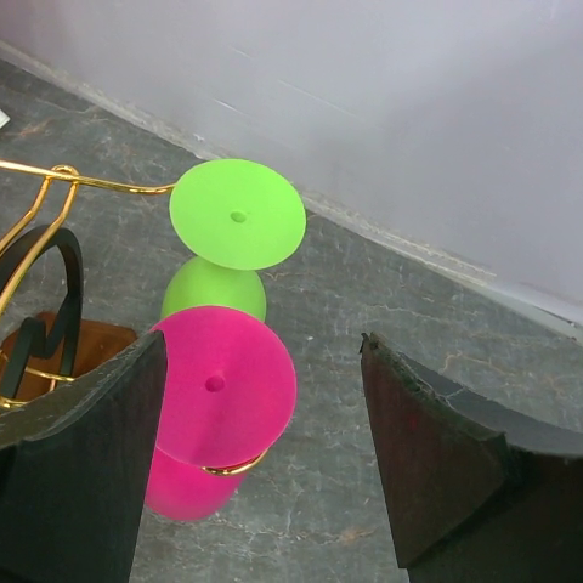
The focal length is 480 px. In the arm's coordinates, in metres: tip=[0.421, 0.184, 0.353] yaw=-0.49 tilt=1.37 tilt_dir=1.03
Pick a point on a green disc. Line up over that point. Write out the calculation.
Green disc: pixel (237, 213)
Where the gripper would land: (223, 403)
Offset right in the image ≈ 0.004 m
Offset up in the image ≈ 0.107 m
Image right, in the arm's axes = (cos(yaw), sin(yaw)) = (cos(-0.49), sin(-0.49)) = (0.882, -0.471)
Image up, in the arm's axes = (-sin(yaw), cos(yaw)) = (0.471, 0.882)
Move = offset right × image right + offset up × image up = 0.004 × (0.882, -0.471) + 0.107 × (0.471, 0.882) = (0.054, 0.092) m
Target = tip + move = (0.421, 0.184) + (0.054, 0.092) = (0.475, 0.276) m
Length of the move = √(0.054² + 0.092²) = 0.107 m
Lined up to begin with (within 0.02 m)? 0.107 ≥ 0.02, so no
